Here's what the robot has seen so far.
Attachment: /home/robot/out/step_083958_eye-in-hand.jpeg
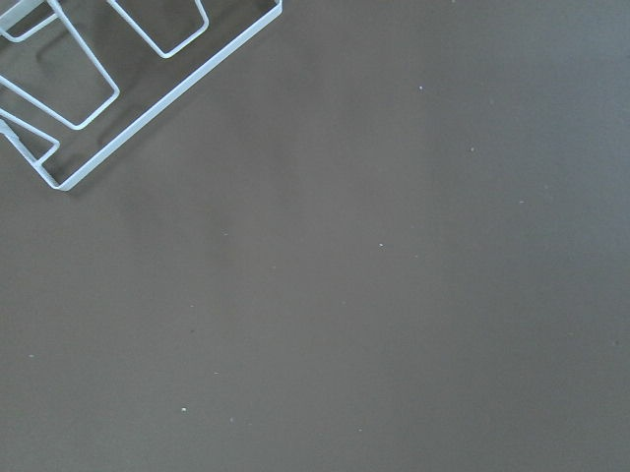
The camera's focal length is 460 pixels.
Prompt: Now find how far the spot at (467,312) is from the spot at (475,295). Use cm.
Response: 1.5

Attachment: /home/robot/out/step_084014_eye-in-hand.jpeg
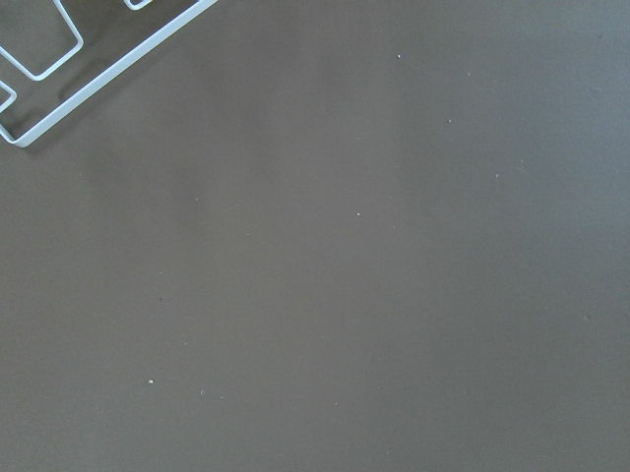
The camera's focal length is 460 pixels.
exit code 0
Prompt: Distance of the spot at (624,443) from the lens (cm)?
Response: 39.0

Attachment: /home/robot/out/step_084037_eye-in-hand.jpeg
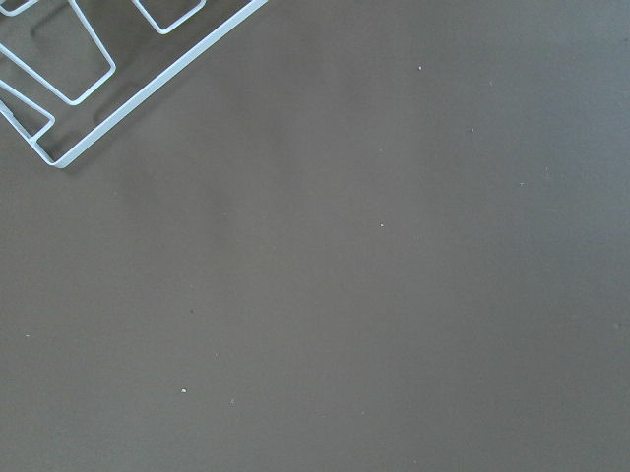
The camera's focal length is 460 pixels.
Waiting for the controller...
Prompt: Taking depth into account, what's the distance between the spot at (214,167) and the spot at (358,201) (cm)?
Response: 11.7

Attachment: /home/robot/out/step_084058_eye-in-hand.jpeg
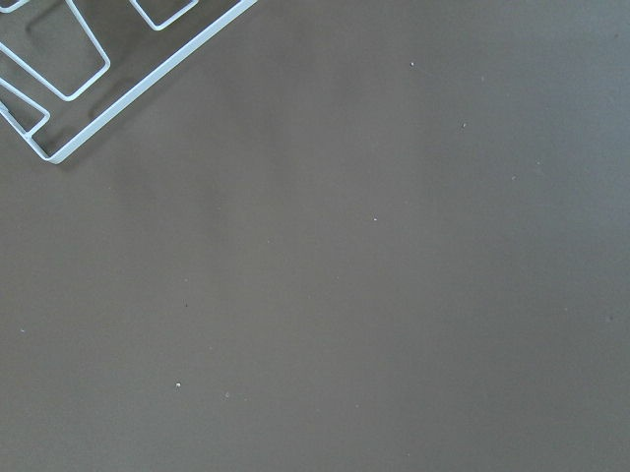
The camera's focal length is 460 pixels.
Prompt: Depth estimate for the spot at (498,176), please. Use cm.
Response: 38.2

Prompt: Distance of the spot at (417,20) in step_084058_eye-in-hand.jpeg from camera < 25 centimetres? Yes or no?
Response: No.

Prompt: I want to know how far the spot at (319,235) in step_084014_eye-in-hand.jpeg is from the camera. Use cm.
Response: 36.1

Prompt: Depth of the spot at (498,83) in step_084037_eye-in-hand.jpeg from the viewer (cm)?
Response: 38.1

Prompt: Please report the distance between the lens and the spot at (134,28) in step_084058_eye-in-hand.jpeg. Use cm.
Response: 36.5

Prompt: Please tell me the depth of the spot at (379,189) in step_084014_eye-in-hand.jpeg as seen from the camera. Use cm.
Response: 36.8

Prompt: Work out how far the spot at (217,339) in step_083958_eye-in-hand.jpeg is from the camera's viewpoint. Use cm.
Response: 36.5

